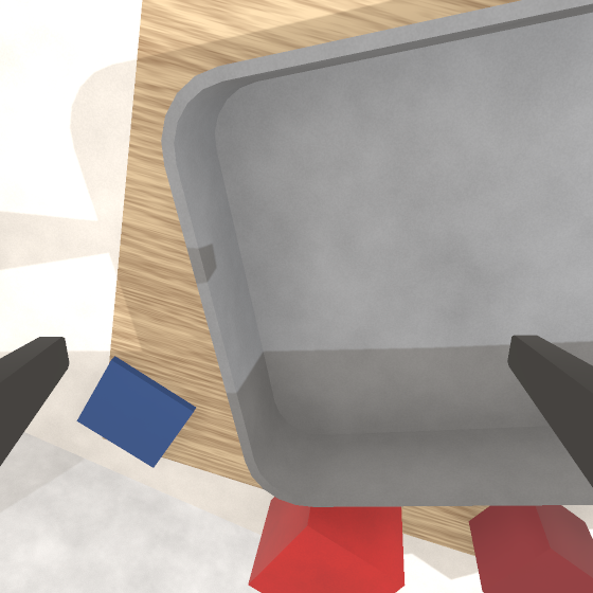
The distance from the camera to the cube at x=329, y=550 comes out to 23.0 cm.
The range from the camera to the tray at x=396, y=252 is 22.2 cm.
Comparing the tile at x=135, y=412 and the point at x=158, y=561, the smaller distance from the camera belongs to the tile at x=135, y=412.
